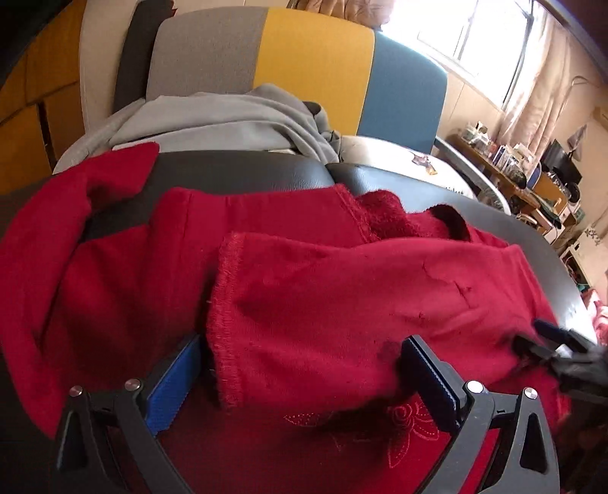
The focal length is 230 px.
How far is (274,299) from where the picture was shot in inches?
4.26

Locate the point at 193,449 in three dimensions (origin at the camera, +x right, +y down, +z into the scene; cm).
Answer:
(-5.3, 8.9, 7.7)

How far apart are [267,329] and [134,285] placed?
8.3 centimetres

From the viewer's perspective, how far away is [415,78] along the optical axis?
0.601 meters

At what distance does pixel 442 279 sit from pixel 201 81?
32.08 inches

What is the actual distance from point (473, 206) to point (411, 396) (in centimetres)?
42.3

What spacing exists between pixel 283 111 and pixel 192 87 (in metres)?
0.341

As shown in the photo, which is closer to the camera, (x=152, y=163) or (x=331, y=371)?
(x=331, y=371)

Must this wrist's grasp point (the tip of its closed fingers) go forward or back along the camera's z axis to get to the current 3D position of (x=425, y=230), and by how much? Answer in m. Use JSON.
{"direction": "forward", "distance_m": 0.074}

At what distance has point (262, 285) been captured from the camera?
0.111 m

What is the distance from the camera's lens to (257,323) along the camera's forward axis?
103 mm

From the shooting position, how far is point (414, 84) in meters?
0.616

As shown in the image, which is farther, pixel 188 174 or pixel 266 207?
pixel 188 174

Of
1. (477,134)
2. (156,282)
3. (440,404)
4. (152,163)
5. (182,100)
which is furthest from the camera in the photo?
(477,134)

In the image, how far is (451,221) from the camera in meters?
0.222

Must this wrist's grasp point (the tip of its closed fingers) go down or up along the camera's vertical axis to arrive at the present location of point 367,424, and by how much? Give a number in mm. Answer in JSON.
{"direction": "down", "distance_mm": 44}

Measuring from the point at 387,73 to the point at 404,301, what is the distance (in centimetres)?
87.7

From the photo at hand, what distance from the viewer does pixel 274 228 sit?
154mm

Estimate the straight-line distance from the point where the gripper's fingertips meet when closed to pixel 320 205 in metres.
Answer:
0.092

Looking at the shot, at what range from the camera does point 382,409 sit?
0.307 feet

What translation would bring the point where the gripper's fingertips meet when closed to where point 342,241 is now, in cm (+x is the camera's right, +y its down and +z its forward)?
(2.8, -5.2, 3.2)

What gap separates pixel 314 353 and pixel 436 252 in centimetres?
11.2

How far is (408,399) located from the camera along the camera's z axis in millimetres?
93

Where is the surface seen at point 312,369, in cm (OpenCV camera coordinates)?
(0.4, 4.3, 9.1)

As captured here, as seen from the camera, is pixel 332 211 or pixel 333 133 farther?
pixel 333 133

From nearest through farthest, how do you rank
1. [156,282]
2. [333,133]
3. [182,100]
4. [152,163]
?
[156,282] → [152,163] → [182,100] → [333,133]

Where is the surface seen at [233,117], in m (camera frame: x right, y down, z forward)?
(-0.160, -0.341, 0.445)
